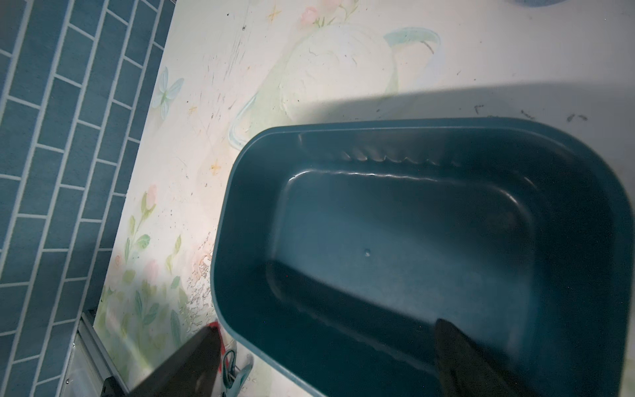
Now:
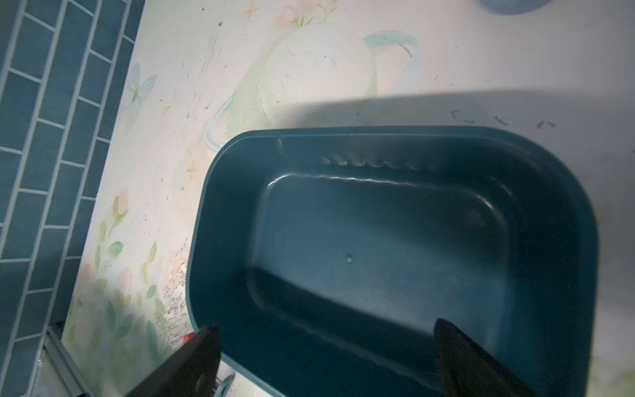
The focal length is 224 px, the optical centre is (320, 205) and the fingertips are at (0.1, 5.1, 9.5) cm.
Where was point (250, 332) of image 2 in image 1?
[270, 322]
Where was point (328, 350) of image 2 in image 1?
[346, 342]
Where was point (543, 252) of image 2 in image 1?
[574, 248]
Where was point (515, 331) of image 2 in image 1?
[542, 330]
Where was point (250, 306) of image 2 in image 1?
[270, 297]
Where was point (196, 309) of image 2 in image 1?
[220, 300]
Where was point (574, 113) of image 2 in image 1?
[608, 105]
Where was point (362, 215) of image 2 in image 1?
[381, 211]
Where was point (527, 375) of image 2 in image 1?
[552, 377]
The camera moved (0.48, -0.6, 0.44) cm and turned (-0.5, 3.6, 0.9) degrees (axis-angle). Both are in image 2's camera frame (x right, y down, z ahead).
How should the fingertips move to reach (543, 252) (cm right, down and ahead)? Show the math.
Same point in image 1: (574, 248)
Lens distortion: small, but non-square pixels can throw off triangulation
Estimated depth ≈ 12.5 cm
Right of the camera ≈ 12.5 cm
Down from the camera ≈ 2.4 cm
Offset = (right, down, depth) - fingertips = (12.5, 2.4, 12.5) - (0.1, 5.1, 9.5) = (12.4, -2.7, 3.0) cm
Between the fingers? no
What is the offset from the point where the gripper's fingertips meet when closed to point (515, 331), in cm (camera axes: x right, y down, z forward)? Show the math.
Same point in image 1: (542, 330)
Lens distortion: small
With the camera's turn undone = (542, 330) rotated by (0.5, -3.6, -0.9) degrees = (517, 317)
Shift in y = 317 - 331 = -14 px
Pixels from centre = 317 - 205 = 112 px
Depth = (focal length · move down - pixels from centre · move ahead) / shift = (224 · (-0.6) - 112 · 0.44) / (-14) = (-134.4 - 49.28) / (-14) = -183.68 / (-14) = 13.1 cm
Right of the camera ≈ 11.5 cm
Down from the camera ≈ 6.9 cm
Offset = (right, down, depth) - fingertips = (11.5, 6.9, 13.1) - (0.1, 5.1, 9.5) = (11.4, 1.8, 3.6) cm
Between the fingers? no
